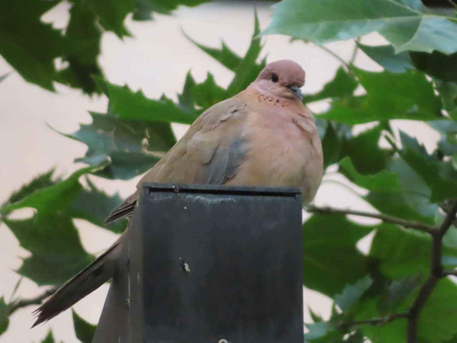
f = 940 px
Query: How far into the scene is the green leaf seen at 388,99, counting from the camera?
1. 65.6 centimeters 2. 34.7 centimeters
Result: 1.
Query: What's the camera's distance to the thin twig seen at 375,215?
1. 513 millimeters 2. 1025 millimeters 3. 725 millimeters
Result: 3.
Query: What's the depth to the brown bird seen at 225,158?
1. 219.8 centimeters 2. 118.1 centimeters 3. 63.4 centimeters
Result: 3.
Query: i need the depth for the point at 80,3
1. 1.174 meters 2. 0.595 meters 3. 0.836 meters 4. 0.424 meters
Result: 3.
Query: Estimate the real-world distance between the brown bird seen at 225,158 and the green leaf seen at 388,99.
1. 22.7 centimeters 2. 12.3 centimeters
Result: 2.
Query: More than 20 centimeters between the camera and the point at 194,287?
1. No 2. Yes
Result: 2.
